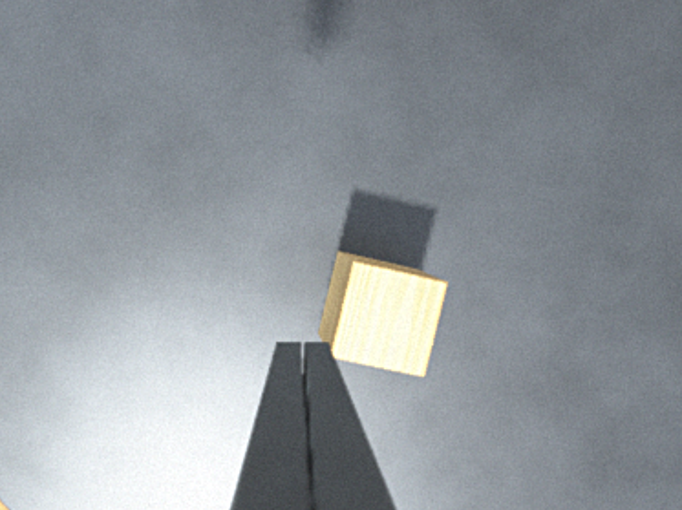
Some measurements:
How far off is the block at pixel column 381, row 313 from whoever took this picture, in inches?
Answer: The block at pixel column 381, row 313 sits about 10.2 inches away.
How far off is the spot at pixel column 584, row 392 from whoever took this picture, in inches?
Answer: The spot at pixel column 584, row 392 sits about 13.0 inches away.
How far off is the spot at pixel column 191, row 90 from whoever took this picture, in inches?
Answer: The spot at pixel column 191, row 90 sits about 10.9 inches away.
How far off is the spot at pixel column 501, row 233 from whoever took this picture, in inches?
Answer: The spot at pixel column 501, row 233 sits about 12.3 inches away.
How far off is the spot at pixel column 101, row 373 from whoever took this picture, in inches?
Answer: The spot at pixel column 101, row 373 sits about 11.2 inches away.
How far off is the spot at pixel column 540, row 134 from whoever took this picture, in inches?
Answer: The spot at pixel column 540, row 134 sits about 12.2 inches away.
